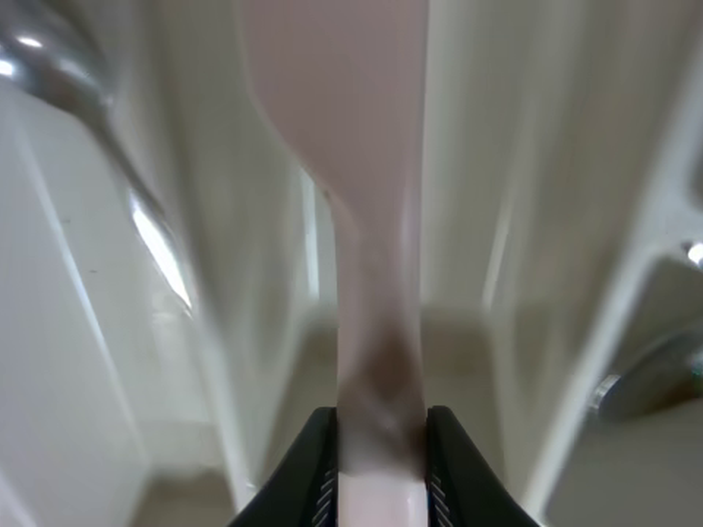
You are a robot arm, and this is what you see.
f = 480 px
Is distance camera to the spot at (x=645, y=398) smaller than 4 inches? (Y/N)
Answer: N
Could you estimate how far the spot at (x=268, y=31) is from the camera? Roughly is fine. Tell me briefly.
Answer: Its depth is about 5 inches.
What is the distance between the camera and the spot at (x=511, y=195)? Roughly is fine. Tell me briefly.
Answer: I'd say 5 inches.
